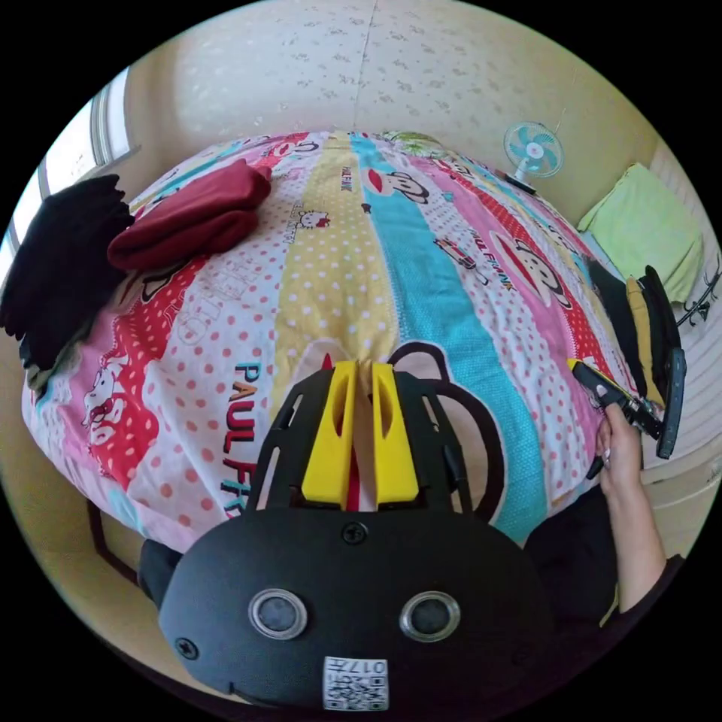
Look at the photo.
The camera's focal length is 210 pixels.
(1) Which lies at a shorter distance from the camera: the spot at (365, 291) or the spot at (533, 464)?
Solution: The spot at (533, 464)
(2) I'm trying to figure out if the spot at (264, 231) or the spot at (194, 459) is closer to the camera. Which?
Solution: The spot at (194, 459)
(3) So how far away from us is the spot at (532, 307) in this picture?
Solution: 0.253 m
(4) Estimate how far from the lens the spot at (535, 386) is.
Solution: 0.181 m
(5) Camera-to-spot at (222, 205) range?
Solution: 0.185 m
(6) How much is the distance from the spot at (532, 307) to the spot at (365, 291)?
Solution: 0.260 m
